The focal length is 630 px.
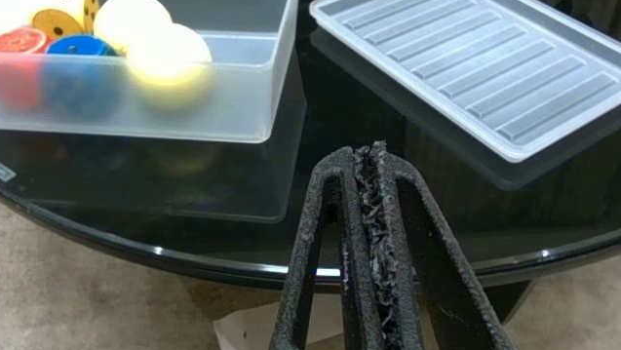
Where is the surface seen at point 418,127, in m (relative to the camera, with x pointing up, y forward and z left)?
(0.037, 0.486, -0.083)

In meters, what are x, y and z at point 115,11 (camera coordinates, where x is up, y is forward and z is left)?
(0.131, 0.505, 0.155)

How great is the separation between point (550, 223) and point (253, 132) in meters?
0.21

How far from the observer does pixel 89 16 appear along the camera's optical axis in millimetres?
546

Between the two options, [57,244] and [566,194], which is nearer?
[566,194]

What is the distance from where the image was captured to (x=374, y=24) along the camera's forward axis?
0.58m

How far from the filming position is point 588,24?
1.904ft

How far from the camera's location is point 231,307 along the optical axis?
84.5 cm

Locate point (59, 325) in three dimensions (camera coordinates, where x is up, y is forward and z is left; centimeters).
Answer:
(-19.8, 83.1, 33.1)

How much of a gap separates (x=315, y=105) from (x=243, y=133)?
7.2cm

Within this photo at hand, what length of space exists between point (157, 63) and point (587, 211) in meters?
0.31

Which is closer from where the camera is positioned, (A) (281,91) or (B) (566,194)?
(B) (566,194)

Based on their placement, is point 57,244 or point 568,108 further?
point 57,244

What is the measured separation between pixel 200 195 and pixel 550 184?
0.796ft

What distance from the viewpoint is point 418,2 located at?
60.4 cm

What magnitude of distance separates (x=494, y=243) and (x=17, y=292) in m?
0.71

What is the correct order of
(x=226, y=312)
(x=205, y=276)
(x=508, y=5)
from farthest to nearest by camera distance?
(x=226, y=312) > (x=508, y=5) > (x=205, y=276)

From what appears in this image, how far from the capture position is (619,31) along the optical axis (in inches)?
22.53

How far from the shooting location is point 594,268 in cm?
87.9

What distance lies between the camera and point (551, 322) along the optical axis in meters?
0.82

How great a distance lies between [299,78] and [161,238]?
0.20 m

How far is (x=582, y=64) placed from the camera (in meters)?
0.53

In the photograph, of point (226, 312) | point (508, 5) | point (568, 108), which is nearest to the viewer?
point (568, 108)
